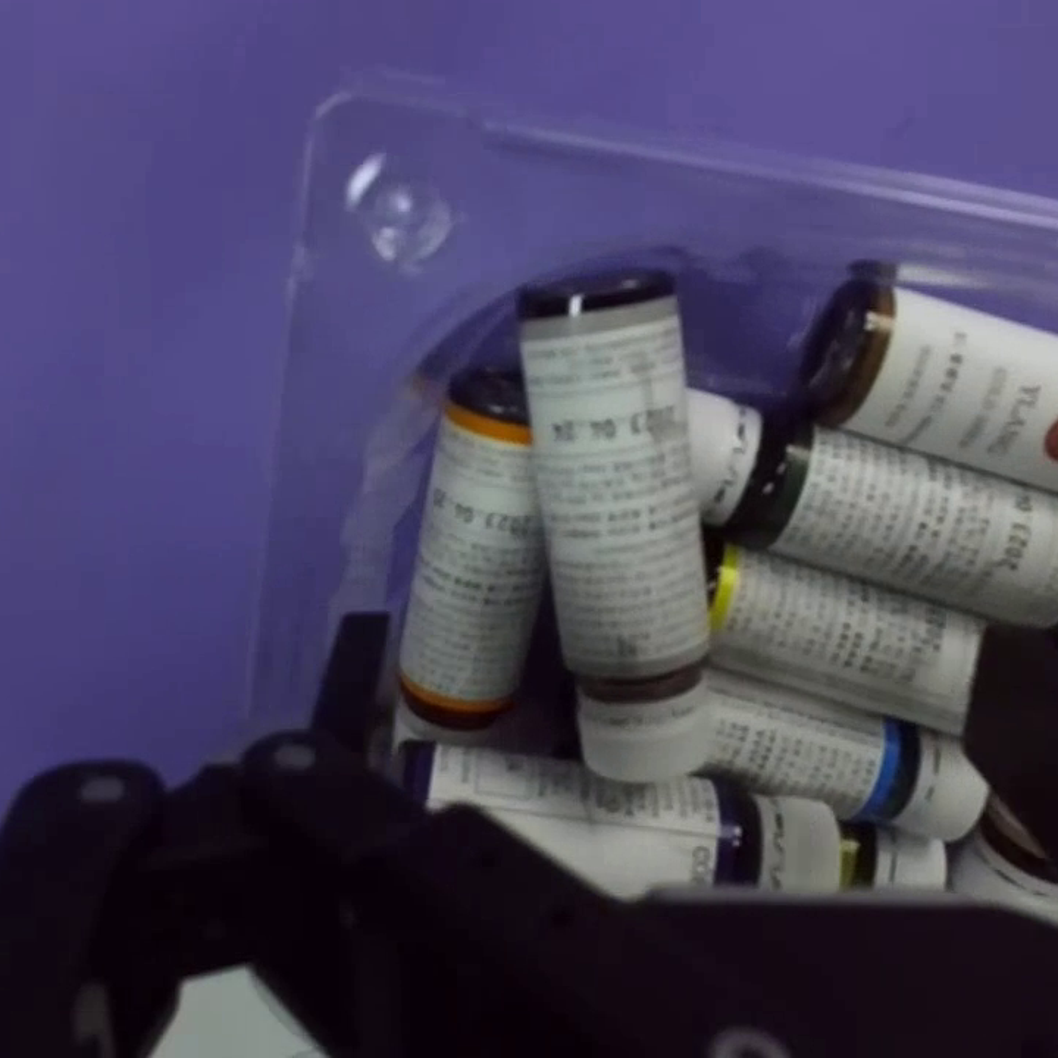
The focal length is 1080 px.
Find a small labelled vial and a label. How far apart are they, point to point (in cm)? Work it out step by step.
Small labelled vial: pixel (804, 747), depth ~ 18.7 cm
Label: pixel (914, 523), depth ~ 17.2 cm
Gap in the image plane ~ 4.1 cm
Depth gap = 18.7 - 17.2 = 1.5 cm
Straight-line distance = sqrt(gap in the image plane**2 + depth gap**2) = sqrt(4.1**2 + 1.5**2) = 4.4 cm
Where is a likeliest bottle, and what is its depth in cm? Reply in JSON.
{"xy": [933, 376], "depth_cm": 16.2}
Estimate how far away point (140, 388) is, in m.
0.202
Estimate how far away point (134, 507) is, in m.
0.212
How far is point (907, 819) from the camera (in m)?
0.194
